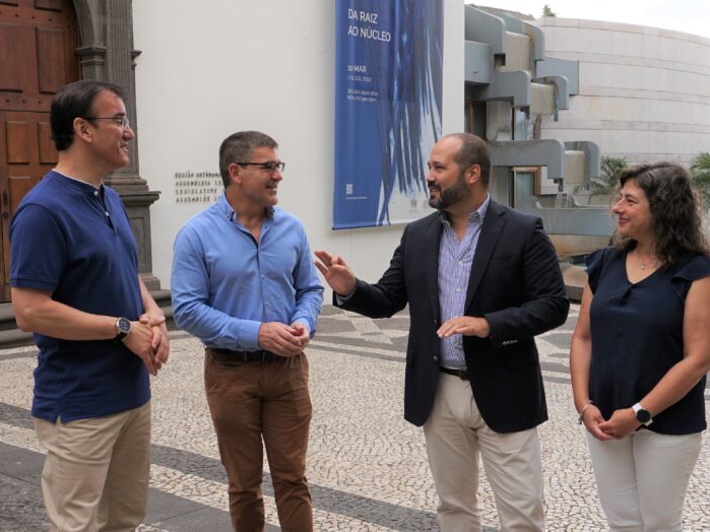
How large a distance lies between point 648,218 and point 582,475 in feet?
7.21

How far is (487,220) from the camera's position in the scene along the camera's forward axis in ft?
10.2

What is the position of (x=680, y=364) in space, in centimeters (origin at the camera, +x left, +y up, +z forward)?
(-100, -31, 273)

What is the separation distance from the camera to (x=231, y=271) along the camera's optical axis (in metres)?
3.20

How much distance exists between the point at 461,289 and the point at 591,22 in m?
28.8

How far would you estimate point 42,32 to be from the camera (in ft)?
30.7

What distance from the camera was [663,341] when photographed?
9.07 ft

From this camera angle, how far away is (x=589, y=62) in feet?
97.9

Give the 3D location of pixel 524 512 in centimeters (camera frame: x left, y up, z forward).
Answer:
(-57, -83, 296)

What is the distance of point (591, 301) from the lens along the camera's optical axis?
9.80 feet

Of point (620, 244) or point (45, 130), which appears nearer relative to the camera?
point (620, 244)

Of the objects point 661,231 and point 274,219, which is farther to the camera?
point 274,219

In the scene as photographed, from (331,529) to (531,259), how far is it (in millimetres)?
1562

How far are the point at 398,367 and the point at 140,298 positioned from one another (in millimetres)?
5186

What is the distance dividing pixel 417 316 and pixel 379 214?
32.6ft

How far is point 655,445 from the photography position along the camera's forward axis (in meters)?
2.77

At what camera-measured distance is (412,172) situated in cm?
1365

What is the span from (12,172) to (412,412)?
723 centimetres

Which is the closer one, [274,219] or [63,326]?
[63,326]

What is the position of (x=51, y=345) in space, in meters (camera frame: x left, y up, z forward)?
(0.90, -0.24, 2.64)

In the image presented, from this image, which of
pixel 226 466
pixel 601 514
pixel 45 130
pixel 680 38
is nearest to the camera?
pixel 226 466

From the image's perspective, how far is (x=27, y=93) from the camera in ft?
30.3

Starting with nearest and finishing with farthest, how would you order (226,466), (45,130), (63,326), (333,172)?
(63,326) < (226,466) < (45,130) < (333,172)
